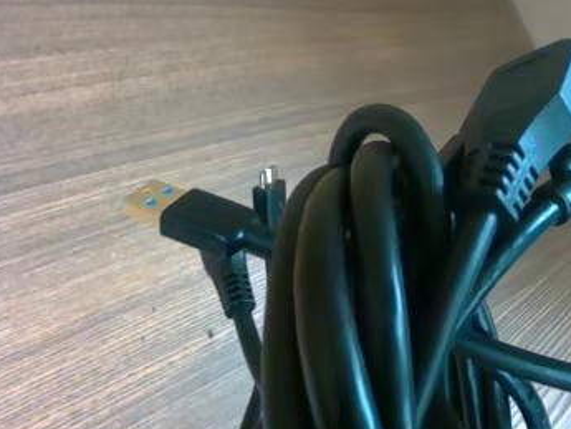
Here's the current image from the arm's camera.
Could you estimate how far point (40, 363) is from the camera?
~0.356 metres
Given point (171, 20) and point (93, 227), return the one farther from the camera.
point (171, 20)
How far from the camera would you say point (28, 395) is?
~0.349 metres
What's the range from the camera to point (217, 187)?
~0.448 metres
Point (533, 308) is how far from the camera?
~0.607 metres
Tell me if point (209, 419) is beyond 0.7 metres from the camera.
no
